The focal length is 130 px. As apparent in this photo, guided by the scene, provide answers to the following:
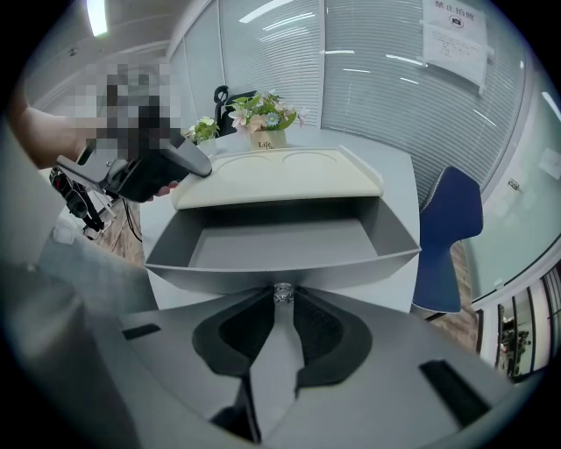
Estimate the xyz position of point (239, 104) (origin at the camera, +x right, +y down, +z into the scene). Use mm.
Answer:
(-122, -330, 286)

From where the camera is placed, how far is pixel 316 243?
15.9 centimetres

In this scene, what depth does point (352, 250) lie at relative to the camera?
14.9 cm

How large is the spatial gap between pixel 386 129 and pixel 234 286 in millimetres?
936

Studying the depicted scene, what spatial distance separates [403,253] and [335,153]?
182mm

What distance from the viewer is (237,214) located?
0.199 m

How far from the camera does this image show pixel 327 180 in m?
0.142

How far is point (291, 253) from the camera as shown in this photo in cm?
15.1

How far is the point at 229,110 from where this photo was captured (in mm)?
954

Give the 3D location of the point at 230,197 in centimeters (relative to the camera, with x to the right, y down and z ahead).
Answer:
(-5.4, -2.6, 12.8)

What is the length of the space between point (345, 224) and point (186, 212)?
0.693ft

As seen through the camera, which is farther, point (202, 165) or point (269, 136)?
point (269, 136)

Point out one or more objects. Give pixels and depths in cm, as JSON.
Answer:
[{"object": "empty drawer", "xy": [280, 241], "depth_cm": 16.3}]

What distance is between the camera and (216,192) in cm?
13.5

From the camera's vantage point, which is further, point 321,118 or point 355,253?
point 321,118

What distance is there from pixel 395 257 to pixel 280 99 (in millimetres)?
435

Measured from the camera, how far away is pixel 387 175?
0.306m

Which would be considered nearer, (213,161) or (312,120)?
(213,161)
